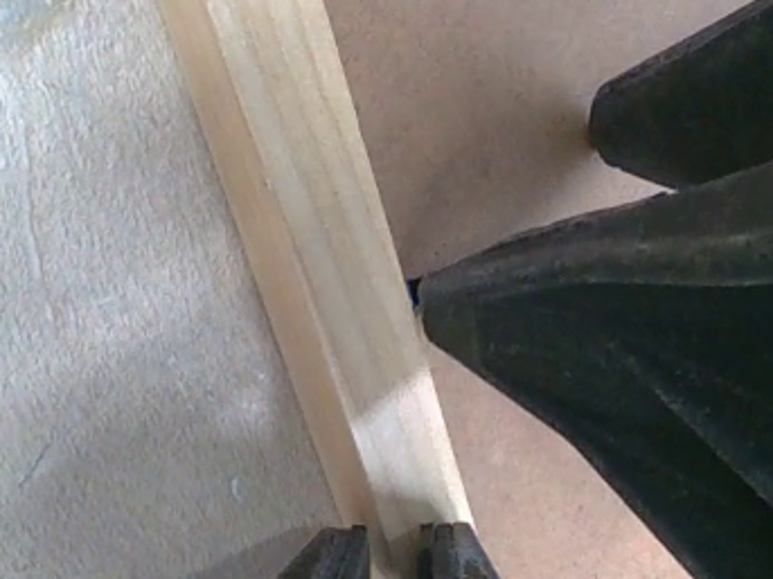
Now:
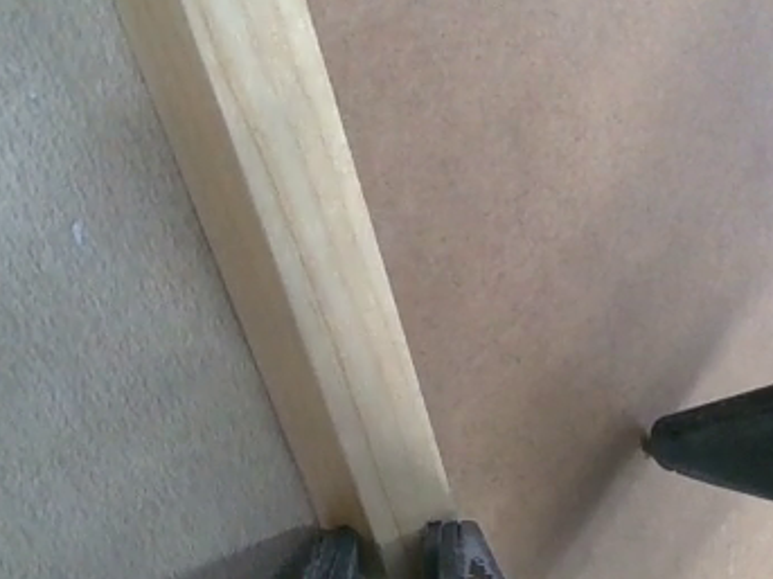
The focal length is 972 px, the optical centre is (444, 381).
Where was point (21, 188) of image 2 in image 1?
[195, 457]
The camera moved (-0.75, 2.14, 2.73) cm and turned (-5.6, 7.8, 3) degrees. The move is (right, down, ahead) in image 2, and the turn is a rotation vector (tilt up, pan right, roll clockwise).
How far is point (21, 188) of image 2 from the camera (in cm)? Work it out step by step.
In image 1: (195, 457)
Lens distortion: small
Without the rotation = (195, 457) rotated by (5.6, -7.8, -3) degrees = (51, 380)
Disparity in y = 380 − 188 = 192 px
Pixels from centre = 380 − 381 = -1 px
Depth = (focal length × move down − pixels from centre × move ahead) ÷ disparity = (972 × 2.14 − (-1) × 2.73) ÷ 192 = (2080.08 − (-2.73)) ÷ 192 = 2082.81 ÷ 192 = 10.8 cm
